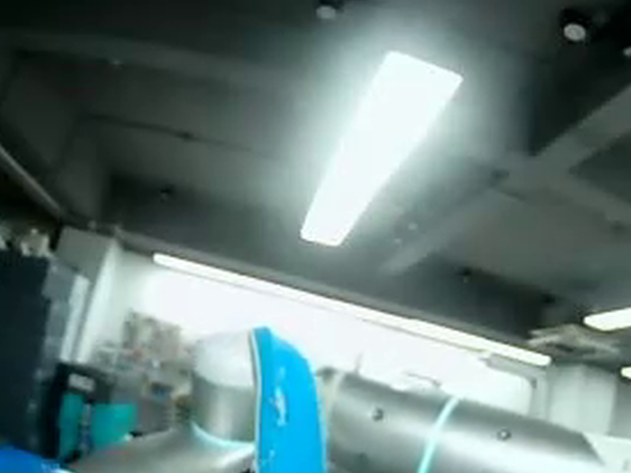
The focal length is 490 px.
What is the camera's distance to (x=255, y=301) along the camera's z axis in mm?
4711

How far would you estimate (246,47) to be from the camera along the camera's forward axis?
247.3 centimetres

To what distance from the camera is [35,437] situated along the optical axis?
150.8 cm

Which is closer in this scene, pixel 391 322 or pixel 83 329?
pixel 83 329

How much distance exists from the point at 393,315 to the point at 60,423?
3573 millimetres

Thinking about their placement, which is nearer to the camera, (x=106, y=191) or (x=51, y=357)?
(x=51, y=357)

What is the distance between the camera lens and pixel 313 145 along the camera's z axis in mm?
3180

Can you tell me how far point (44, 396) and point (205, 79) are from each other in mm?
1992

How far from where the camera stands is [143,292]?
462.0 centimetres

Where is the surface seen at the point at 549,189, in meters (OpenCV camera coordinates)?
(1.447, -0.324, 2.765)

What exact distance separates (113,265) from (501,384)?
13.862 ft

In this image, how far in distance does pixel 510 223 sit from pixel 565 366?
2431mm

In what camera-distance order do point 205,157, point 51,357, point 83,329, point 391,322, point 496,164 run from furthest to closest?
point 391,322 > point 83,329 > point 205,157 > point 496,164 > point 51,357

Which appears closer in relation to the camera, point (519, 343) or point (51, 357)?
point (51, 357)

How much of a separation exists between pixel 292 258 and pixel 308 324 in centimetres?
70.4

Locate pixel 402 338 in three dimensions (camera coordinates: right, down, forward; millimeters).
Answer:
(888, 1018, 4779)

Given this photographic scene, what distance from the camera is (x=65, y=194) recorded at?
3854 mm

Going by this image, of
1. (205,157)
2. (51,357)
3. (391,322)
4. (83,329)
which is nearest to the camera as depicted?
(51,357)

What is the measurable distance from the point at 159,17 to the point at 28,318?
1791 mm

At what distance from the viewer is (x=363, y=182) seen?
249.7cm

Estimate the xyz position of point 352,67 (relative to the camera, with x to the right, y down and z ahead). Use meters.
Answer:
(0.205, -0.929, 2.555)

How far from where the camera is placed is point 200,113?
3.145 meters

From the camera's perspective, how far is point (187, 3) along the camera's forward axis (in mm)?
2464
